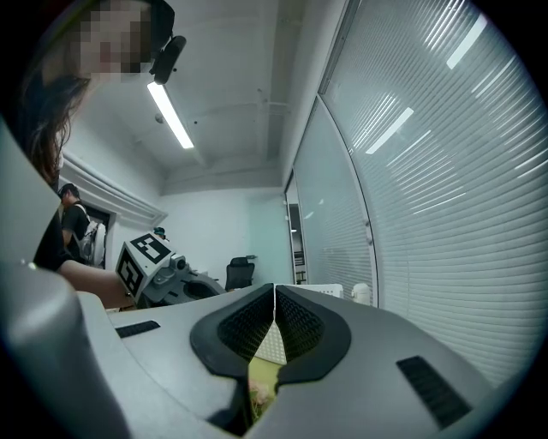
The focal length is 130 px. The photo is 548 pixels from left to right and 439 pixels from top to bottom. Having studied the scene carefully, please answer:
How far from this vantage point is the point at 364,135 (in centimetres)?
54.8

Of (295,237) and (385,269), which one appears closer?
(385,269)

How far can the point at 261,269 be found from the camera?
2.307 m

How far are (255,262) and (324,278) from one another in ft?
4.971

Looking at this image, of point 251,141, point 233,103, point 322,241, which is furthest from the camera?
point 251,141

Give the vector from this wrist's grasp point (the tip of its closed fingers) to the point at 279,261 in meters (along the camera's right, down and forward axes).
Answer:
(0.091, 0.761, 2.258)

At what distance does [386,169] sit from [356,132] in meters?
0.316

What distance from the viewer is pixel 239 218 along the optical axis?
99.66 inches

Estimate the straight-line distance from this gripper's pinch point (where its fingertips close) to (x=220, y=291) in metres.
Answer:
0.149

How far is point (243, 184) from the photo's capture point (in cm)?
274.0

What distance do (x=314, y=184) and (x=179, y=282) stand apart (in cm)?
129.2

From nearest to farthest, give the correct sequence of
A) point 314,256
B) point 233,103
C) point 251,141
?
point 314,256 → point 233,103 → point 251,141

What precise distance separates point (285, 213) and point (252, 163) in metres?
1.457

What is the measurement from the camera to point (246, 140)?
2.560 m

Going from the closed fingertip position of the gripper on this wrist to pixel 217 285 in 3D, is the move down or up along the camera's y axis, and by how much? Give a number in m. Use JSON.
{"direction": "down", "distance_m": 0.070}

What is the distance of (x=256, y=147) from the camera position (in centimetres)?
280.9

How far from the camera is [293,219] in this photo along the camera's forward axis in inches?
103.39

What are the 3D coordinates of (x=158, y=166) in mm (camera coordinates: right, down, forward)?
(-2899, -1296, 2448)

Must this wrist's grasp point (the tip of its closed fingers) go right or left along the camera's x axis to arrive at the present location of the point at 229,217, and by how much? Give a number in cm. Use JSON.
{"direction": "left", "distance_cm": 90.5}

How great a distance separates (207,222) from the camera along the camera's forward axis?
2.464 metres

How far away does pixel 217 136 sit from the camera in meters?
2.319

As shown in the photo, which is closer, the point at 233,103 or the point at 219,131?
the point at 233,103

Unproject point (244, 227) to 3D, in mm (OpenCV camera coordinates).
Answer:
(-601, 175, 2490)

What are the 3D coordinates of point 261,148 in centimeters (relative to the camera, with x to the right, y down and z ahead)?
(-30.4, -157.1, 268.7)

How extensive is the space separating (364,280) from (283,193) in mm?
2349

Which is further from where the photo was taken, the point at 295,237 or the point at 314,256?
the point at 295,237

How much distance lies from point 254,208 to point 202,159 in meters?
1.634
